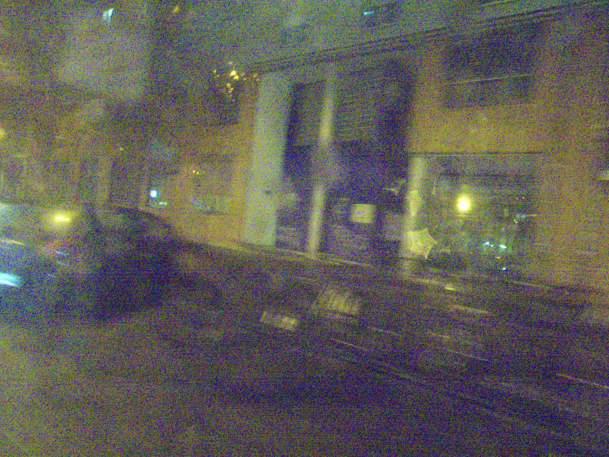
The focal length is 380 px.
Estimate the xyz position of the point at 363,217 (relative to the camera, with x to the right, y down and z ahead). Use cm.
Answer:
(204, -35, 1274)

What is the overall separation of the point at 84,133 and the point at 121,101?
78.1ft

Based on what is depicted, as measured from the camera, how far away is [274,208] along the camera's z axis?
16.9 meters

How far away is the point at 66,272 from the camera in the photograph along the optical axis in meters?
4.58

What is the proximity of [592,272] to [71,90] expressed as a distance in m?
10.5

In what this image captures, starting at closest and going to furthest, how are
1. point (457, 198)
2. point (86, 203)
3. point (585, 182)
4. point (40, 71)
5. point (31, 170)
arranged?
point (40, 71)
point (585, 182)
point (457, 198)
point (86, 203)
point (31, 170)

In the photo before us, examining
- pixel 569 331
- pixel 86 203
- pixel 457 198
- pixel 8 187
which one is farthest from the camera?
pixel 8 187

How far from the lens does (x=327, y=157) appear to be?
1360 cm

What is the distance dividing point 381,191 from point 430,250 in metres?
3.81

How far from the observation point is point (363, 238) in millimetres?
12699

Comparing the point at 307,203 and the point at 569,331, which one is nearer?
the point at 569,331

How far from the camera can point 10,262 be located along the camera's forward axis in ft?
15.1

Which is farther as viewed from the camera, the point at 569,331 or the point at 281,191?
the point at 281,191

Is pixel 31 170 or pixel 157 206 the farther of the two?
pixel 31 170

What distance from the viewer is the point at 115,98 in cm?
337

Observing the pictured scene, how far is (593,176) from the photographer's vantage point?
870 centimetres

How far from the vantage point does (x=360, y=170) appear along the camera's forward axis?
1303 cm

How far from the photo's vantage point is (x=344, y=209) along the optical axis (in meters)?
13.4

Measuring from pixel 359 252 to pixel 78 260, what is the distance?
930 centimetres

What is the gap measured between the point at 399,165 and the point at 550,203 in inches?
202

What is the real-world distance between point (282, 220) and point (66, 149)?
17517 mm

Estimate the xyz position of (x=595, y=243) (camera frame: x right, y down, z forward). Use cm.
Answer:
(699, 34, 860)

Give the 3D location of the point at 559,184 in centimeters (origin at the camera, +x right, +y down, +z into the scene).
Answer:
(643, -106, 911)
